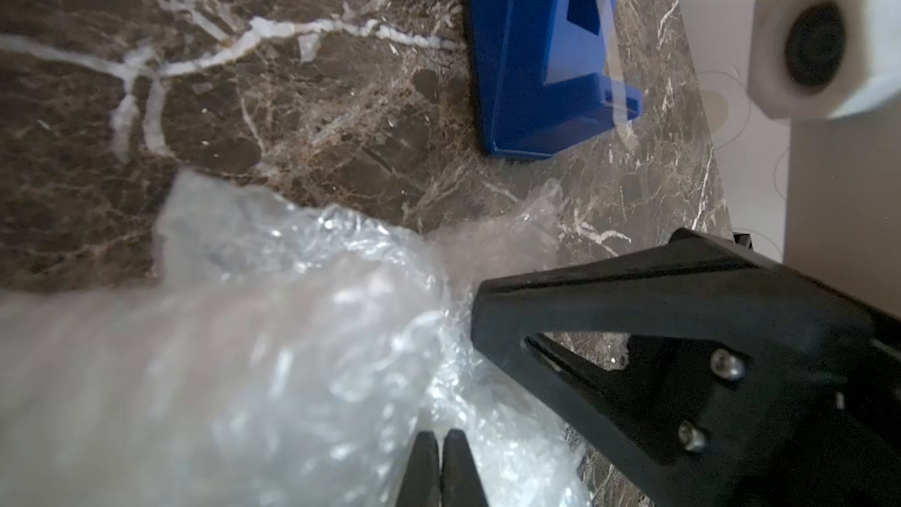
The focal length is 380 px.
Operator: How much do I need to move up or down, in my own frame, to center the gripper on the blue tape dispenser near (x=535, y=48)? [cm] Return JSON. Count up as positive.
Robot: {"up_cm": 8.2}
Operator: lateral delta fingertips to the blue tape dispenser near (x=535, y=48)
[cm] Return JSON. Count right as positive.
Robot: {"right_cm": 4.4}
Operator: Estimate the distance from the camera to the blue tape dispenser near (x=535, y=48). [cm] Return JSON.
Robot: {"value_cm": 17.6}
